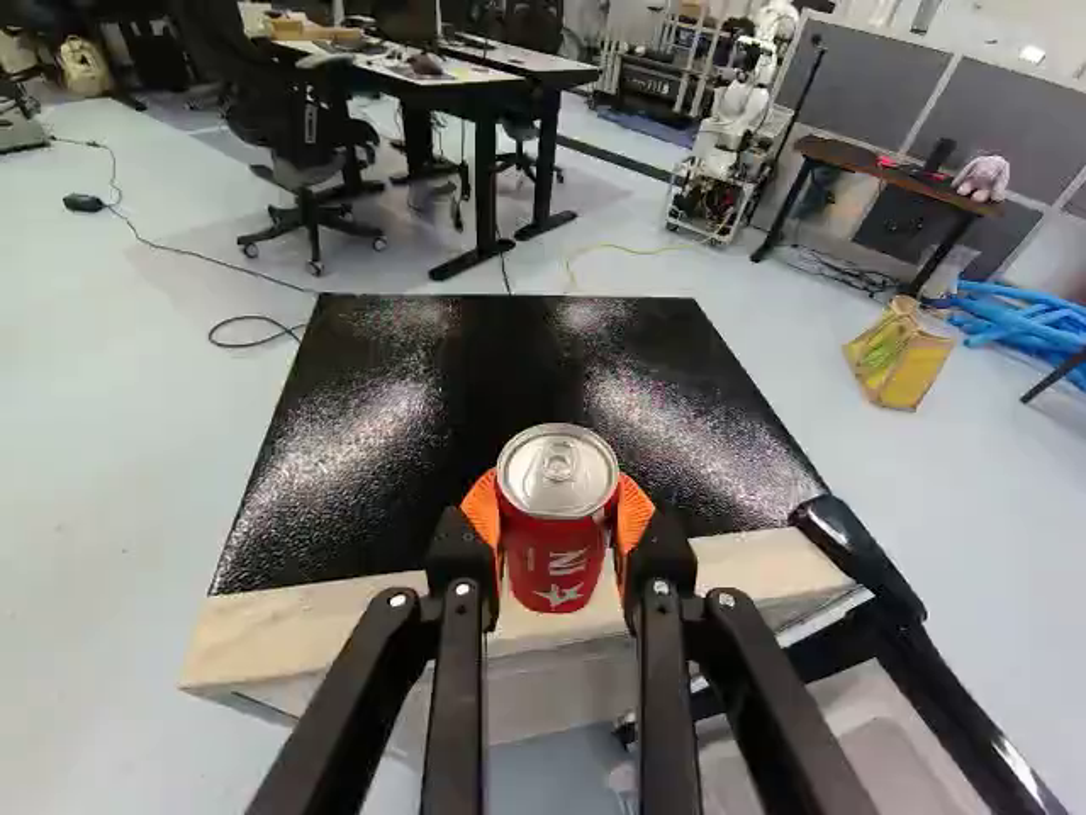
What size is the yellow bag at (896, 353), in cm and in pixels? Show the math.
Physical size ≈ 38.0 cm
Endpoints: (871, 327), (929, 387)
Size in the image = sqrt((929 - 871)^2 + (387 - 327)^2) = 83 px
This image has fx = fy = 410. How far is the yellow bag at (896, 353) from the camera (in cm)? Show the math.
Depth = focal length * physical size / size in the image = 410 * 38.0 / 83 = 187.7 cm
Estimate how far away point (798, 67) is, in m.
2.438
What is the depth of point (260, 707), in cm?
26.6
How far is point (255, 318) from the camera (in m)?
1.596
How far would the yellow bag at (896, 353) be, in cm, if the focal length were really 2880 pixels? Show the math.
Depth = focal length * physical size / size in the image = 2880 * 38.0 / 83 = 1318.6 cm
